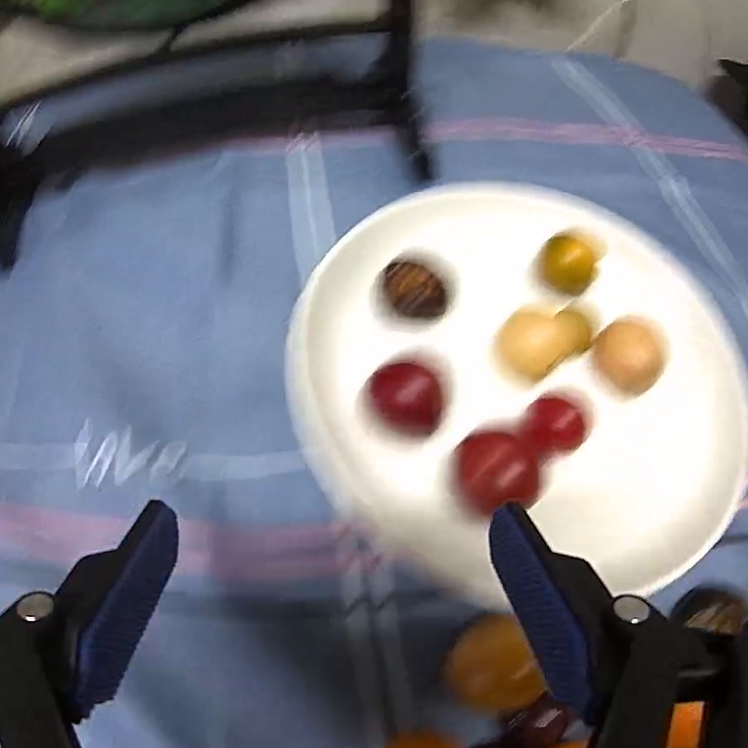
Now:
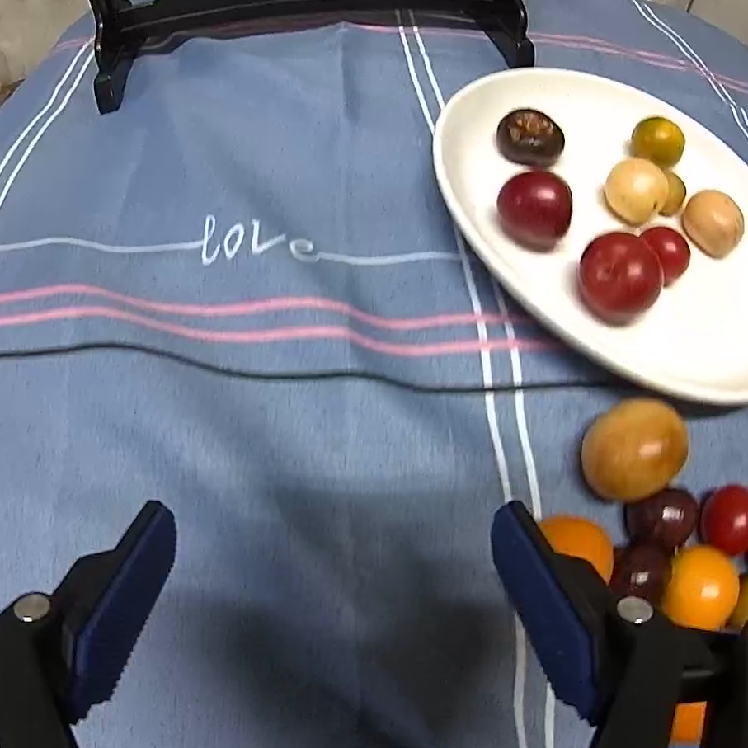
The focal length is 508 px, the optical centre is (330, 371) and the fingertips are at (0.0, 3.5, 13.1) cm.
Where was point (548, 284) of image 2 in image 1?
[420, 485]
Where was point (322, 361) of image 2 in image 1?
[189, 593]
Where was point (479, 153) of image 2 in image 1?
[353, 322]
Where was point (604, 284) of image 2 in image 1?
[478, 488]
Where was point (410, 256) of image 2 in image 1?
[281, 453]
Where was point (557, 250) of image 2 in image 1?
[435, 437]
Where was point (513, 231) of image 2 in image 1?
[383, 424]
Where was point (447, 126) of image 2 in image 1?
[313, 302]
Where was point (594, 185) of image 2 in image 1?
[487, 337]
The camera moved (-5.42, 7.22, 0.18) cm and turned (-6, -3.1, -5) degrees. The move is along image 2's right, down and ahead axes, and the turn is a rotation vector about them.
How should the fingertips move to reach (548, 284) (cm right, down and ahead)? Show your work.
Match in image 1: (420, 485)
Lens distortion: noticeable, but triangulation still works here
With the camera's turn undone = (420, 485) rotated by (6, 3.1, 5) degrees = (439, 440)
Parallax in y = 440 - 284 = 156 px
Pixels from centre = 440 - 371 = 69 px
Depth = (focal length * move down - pixels from centre * move ahead) / parallax = (508 * 7.22 - 69 * 0.18) / 156 = (3667.76 - 12.42) / 156 = 3655.34 / 156 = 23.4 cm
Right of the camera: about 10.9 cm
Down from the camera: about -4.4 cm
Offset = (right, down, depth) - fingertips = (10.9, -4.4, 23.4) - (0.0, 3.5, 13.1) = (10.9, -7.9, 10.3) cm
Between the fingers? no
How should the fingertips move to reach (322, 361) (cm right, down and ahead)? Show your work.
Match in image 1: (189, 593)
Lens distortion: too large to triangulate
Depth by eye: about 21.5 cm
Right of the camera = (x - centre x) * depth / focal length = (322 - 330) * 21.5 / 508 = -0.3 cm
Down from the camera = (y - centre y) * depth / focal length = (361 - 371) * 21.5 / 508 = -0.4 cm
Offset = (right, down, depth) - fingertips = (-0.3, -0.4, 21.5) - (0.0, 3.5, 13.1) = (-0.3, -3.9, 8.4) cm
Between the fingers? no
